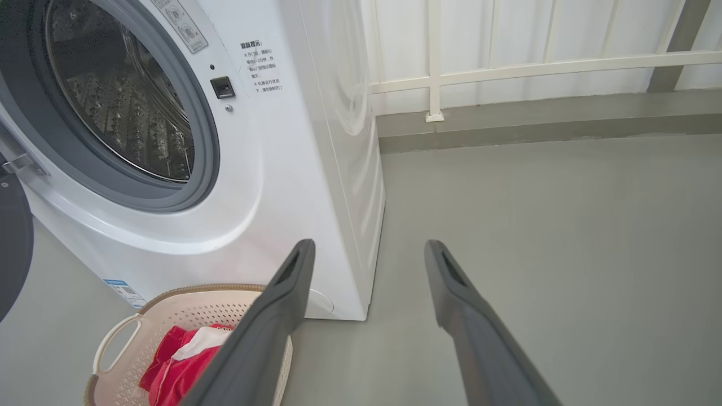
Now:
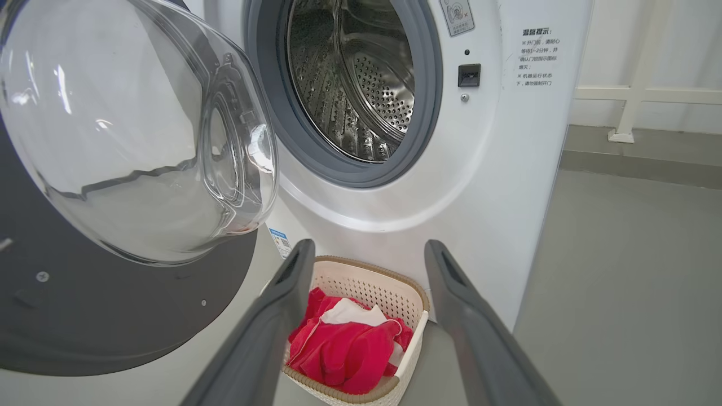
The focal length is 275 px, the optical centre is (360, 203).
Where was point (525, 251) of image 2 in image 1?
[330, 231]
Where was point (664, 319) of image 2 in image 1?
[475, 252]
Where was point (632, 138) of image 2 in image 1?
[442, 117]
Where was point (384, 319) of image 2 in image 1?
hidden
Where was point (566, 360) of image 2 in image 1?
[409, 309]
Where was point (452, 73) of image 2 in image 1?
[208, 87]
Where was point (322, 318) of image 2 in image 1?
[175, 356]
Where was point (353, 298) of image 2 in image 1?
[217, 323]
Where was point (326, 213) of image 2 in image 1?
[156, 247]
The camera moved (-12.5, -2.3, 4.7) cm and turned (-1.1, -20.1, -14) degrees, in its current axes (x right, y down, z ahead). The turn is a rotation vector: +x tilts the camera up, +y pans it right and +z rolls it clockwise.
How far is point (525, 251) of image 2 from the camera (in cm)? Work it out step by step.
In image 1: (330, 231)
Lens distortion: small
With the camera's turn undone = (330, 231) rotated by (1.1, 20.1, 14) degrees = (421, 230)
Disparity in x = 421 − 525 = -104 px
Pixels from centre = 421 − 360 = 61 px
Depth = (focal length × move right − pixels from centre × move ahead) / disparity = (275 × (-12.5) − 61 × 4.7) / (-104) = (-3437.5 − 286.7) / (-104) = -3724.2 / (-104) = 35.8 cm
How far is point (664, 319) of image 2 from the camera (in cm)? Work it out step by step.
In image 1: (475, 252)
Lens distortion: too large to triangulate
Depth by eye ≈ 49.7 cm
